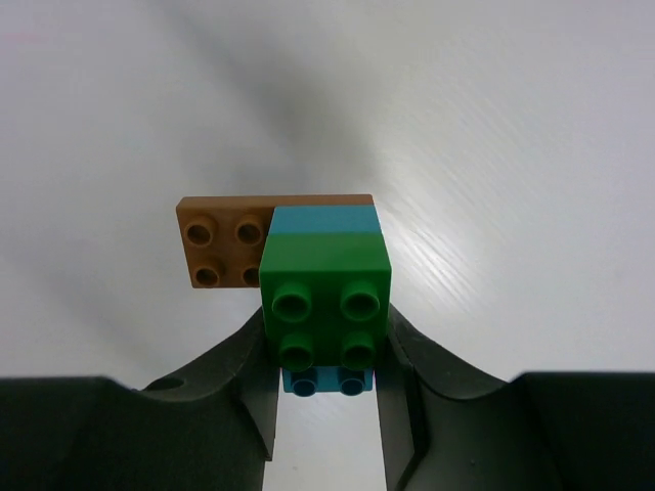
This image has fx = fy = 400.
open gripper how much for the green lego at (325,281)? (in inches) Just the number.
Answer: 1.3
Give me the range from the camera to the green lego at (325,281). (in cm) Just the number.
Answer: 9.9
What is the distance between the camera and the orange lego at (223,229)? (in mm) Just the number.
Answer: 131
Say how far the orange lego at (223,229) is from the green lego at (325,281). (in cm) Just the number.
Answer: 4.9
